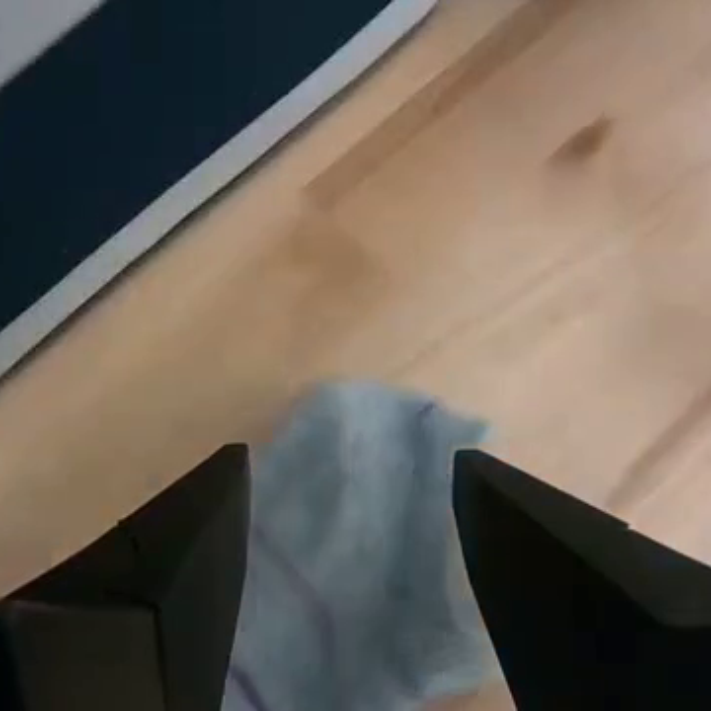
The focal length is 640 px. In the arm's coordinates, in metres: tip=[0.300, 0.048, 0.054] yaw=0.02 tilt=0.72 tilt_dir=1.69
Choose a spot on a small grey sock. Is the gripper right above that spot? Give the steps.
Small grey sock: at (352, 522)
Going straight down, the gripper lands at: (353, 512)
Gap right in the image ≈ 0.000 m
Gap up in the image ≈ -0.003 m
Image right, in the arm's axes = (cos(yaw), sin(yaw)) = (cos(0.02), sin(0.02)) = (1.000, 0.020)
Image up, in the arm's axes = (-sin(yaw), cos(yaw)) = (-0.020, 1.000)
Move = gap right × image right + gap up × image up = 0.000 × (1.000, 0.020) + (-0.003) × (-0.020, 1.000) = (0.000, -0.003) m
Target = tip + move = (0.300, 0.048) + (0.000, -0.003) = (0.300, 0.045) m
Length of the move = √(0.000² + (-0.003)²) = 0.003 m
Lined up (within 0.02 m)? 0.003 < 0.02, so yes
